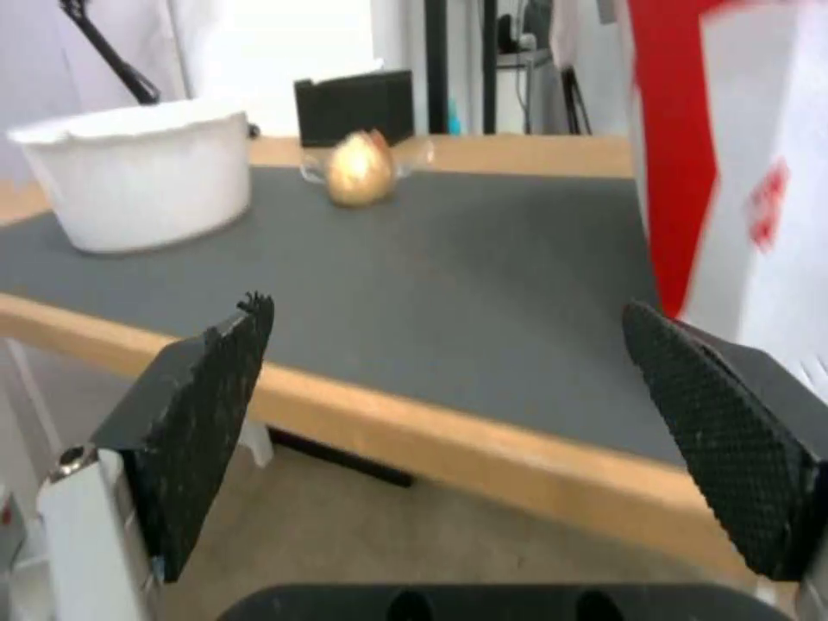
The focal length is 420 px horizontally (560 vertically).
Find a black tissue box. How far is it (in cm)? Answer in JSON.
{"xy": [341, 106], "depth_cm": 79.8}
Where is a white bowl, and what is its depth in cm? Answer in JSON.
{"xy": [142, 178], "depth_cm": 40.9}
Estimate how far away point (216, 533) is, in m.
1.201
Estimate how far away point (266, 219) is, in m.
0.518
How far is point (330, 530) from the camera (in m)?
1.174
